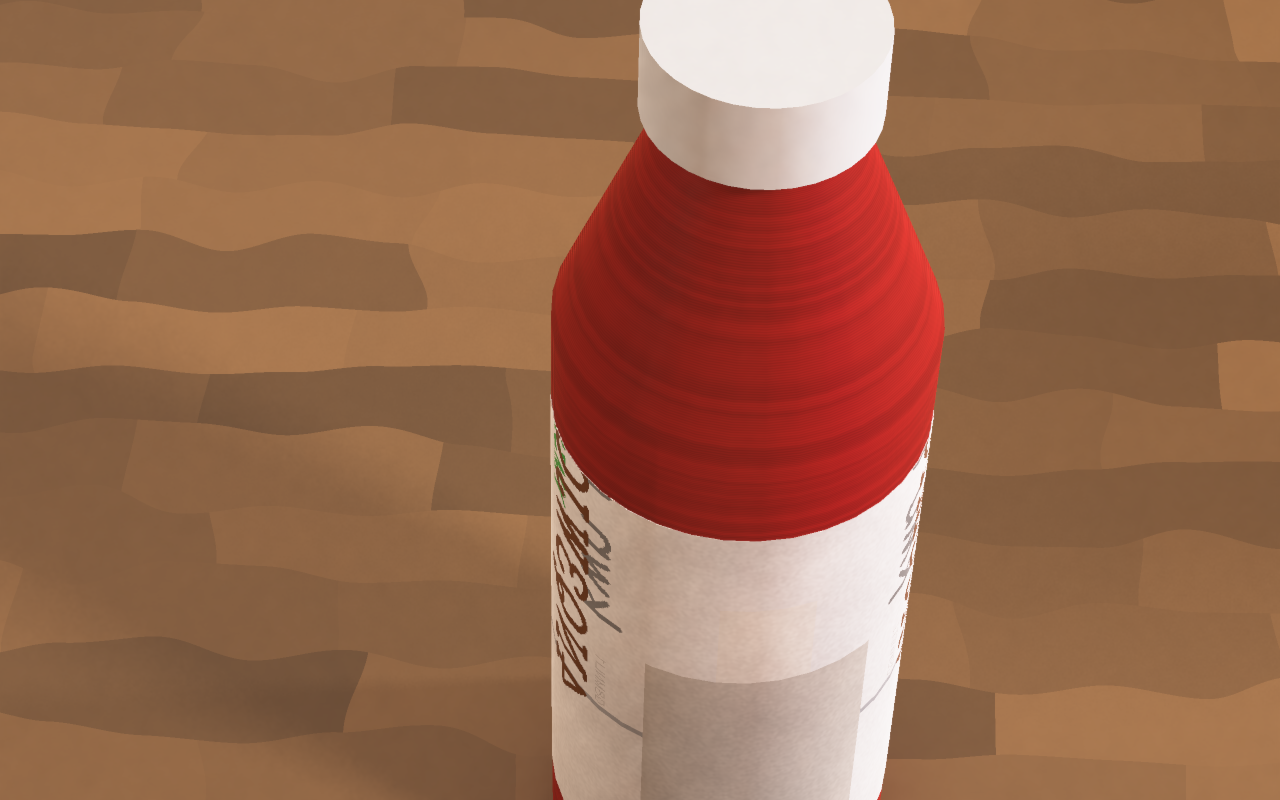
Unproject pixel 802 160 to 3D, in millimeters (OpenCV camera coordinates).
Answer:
(19, -28, 356)

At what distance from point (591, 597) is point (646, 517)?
1.02 inches

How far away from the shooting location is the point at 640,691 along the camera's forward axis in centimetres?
42.1

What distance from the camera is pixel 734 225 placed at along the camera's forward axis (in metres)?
0.365

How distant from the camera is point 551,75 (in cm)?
59.2

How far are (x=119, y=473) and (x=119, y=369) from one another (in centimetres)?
2.4

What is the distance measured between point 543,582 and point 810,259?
15.3 centimetres

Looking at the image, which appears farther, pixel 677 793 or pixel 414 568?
pixel 414 568

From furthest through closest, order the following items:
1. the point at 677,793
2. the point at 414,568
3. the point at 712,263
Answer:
the point at 414,568
the point at 677,793
the point at 712,263

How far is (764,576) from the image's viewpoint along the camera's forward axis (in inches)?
15.61

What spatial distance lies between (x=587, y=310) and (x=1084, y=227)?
0.671 ft

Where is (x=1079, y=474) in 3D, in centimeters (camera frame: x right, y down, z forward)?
(7.6, 1.3, 52.7)

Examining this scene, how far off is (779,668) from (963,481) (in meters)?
0.121

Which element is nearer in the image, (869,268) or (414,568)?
(869,268)

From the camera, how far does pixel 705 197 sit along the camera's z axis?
36.5cm

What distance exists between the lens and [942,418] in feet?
1.755

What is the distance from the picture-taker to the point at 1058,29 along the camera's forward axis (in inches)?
23.77

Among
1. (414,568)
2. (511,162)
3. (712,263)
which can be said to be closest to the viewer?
(712,263)

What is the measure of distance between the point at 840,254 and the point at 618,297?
0.029 meters

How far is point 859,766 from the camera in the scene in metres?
0.444

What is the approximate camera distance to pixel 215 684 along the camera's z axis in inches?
19.44

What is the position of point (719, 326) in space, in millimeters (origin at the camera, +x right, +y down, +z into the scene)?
(10, -9, 371)

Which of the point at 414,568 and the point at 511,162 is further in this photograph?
the point at 511,162
